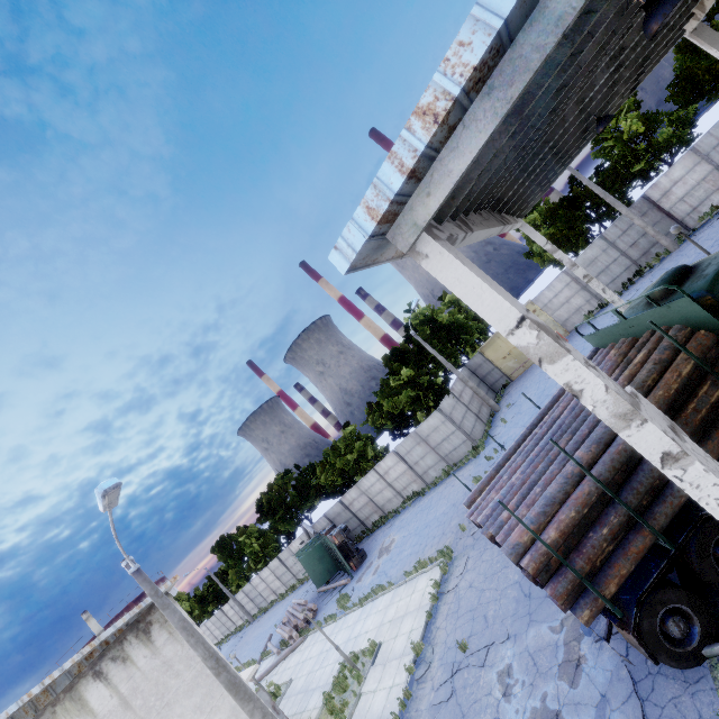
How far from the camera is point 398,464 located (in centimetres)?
2803

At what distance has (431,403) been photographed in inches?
1137

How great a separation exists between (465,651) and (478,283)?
38.8 ft

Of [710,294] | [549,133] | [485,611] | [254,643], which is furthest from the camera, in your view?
[254,643]

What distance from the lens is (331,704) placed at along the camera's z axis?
46.4 ft

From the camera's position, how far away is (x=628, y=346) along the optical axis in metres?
8.00

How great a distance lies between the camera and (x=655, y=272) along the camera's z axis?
2212cm

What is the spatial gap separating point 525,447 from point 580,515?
2.62 meters

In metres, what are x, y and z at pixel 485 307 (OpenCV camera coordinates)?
(1.36, -0.56, 3.88)

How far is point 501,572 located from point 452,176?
43.1 ft

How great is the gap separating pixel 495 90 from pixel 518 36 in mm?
362

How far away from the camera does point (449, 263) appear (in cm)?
389

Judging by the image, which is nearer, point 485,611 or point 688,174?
point 485,611

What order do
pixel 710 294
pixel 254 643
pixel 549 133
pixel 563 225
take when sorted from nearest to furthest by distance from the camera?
1. pixel 710 294
2. pixel 549 133
3. pixel 563 225
4. pixel 254 643

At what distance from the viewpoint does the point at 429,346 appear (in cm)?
2809

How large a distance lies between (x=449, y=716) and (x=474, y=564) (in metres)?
5.16

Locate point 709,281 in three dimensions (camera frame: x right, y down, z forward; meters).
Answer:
(6.98, -1.56, 7.17)

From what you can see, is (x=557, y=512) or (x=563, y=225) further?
(x=563, y=225)

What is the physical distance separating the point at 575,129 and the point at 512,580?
45.5ft

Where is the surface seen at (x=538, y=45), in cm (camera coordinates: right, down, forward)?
(141, -246, 282)

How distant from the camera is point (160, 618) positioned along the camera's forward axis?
43.7ft

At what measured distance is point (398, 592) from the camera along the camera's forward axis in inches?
691

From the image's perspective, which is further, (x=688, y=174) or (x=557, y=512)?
(x=688, y=174)
